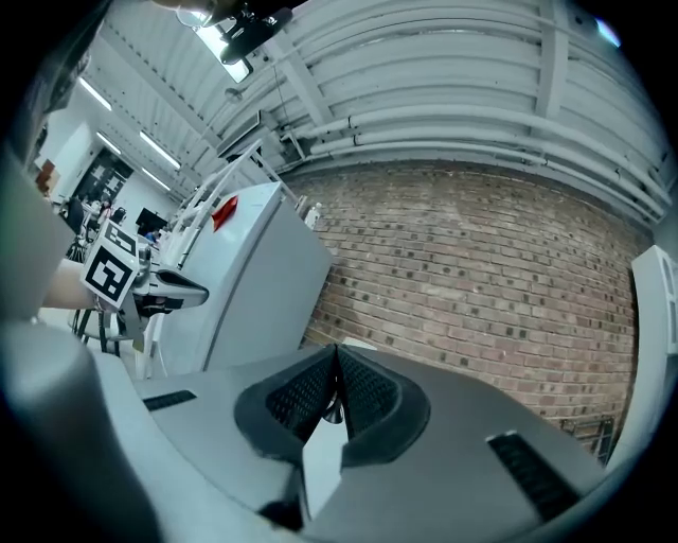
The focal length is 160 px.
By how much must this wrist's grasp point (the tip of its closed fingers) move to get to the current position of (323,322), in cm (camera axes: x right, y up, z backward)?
(-8.4, -24.4, -77.3)

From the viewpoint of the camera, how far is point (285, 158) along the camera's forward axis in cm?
156.3

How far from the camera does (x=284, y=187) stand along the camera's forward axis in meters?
1.11

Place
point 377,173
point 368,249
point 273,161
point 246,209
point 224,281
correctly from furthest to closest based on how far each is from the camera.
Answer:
point 273,161 → point 377,173 → point 368,249 → point 246,209 → point 224,281

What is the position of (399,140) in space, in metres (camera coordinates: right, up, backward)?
(0.446, 0.963, -0.958)

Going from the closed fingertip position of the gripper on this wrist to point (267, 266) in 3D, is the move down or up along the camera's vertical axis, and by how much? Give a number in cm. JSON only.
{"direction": "up", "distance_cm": 6.6}

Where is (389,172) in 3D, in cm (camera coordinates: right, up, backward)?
(39.8, 78.7, -114.3)

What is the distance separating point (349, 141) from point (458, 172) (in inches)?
34.64

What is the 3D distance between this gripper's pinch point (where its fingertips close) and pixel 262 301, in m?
0.52

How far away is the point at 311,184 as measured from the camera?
4.952 ft

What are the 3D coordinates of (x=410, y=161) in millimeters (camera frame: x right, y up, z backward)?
(577, 887, -1103)

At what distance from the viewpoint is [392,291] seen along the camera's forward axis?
797 mm

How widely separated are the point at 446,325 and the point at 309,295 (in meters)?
0.67

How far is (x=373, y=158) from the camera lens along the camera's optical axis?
1268 mm

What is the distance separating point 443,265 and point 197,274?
42.97 inches

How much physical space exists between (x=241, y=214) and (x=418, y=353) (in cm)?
92.1

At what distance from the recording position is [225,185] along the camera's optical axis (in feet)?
2.40

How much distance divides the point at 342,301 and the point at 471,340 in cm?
66.9

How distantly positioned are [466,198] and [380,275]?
742 millimetres

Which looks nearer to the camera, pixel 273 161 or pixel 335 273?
pixel 335 273

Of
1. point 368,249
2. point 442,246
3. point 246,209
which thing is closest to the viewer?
point 246,209

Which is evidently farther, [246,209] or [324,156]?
[324,156]

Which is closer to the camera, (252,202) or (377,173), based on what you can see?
(252,202)

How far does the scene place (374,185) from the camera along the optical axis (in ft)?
3.76

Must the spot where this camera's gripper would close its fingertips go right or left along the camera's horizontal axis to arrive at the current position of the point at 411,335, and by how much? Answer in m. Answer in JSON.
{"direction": "right", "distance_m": 0.340}

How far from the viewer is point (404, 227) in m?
0.91

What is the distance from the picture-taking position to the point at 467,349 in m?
0.55
